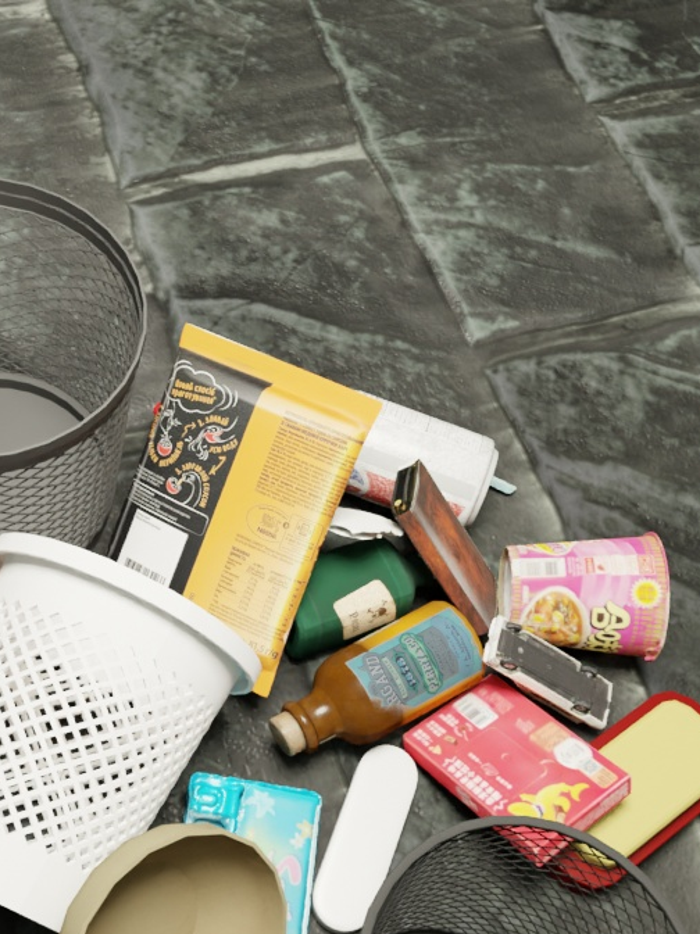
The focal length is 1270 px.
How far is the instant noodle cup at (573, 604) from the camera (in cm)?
94.8
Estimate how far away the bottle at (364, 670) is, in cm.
90.3
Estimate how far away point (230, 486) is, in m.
0.883
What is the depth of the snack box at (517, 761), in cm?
88.0
